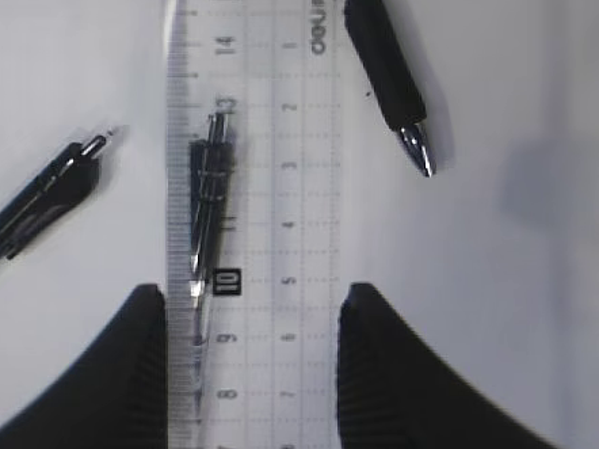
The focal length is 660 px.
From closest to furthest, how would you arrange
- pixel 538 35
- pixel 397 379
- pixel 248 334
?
pixel 397 379 → pixel 538 35 → pixel 248 334

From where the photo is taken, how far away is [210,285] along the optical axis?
0.214 m

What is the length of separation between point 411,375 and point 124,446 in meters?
0.037

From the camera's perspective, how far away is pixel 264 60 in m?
0.192

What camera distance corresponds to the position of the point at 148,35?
19.6 cm

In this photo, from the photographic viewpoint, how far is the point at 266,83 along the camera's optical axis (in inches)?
7.63

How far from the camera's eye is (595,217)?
18.9 cm

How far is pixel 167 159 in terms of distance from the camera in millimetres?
208

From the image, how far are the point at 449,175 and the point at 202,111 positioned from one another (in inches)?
2.97

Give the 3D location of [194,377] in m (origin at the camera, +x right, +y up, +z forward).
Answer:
(-0.035, -0.051, 0.226)

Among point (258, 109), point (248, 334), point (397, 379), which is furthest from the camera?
point (248, 334)

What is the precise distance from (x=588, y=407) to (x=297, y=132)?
11.7 centimetres

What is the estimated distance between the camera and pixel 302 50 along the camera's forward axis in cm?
18.9

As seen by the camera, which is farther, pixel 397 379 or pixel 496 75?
pixel 496 75

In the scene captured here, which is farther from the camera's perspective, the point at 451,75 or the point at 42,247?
the point at 42,247

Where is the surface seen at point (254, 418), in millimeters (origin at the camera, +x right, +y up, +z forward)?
(-16, -65, 232)

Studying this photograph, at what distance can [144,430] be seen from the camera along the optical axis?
0.316 feet

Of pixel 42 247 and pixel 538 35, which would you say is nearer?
pixel 538 35

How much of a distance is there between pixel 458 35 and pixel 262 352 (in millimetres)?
116

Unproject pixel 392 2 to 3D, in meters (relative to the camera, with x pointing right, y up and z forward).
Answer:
(0.026, 0.061, 0.180)

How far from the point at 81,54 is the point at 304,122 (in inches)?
2.91

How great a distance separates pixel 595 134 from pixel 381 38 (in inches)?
2.44

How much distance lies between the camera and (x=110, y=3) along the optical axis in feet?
0.640
